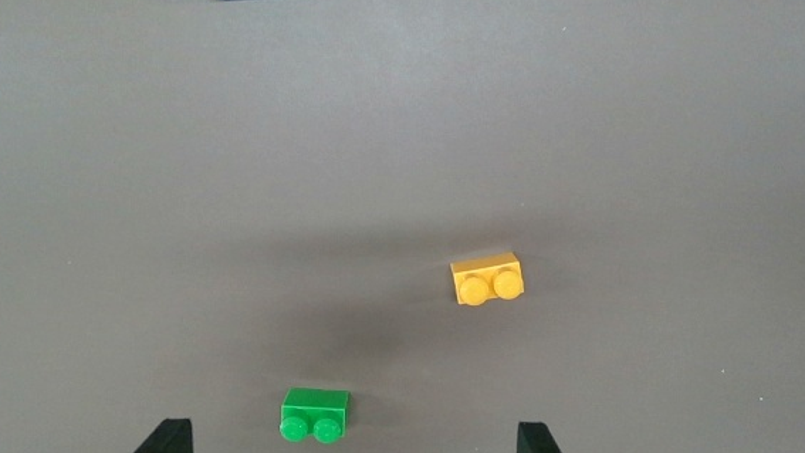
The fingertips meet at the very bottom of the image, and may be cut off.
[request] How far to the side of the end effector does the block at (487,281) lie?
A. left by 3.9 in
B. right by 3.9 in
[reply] B
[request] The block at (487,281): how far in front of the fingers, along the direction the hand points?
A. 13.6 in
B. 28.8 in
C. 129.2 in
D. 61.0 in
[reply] A
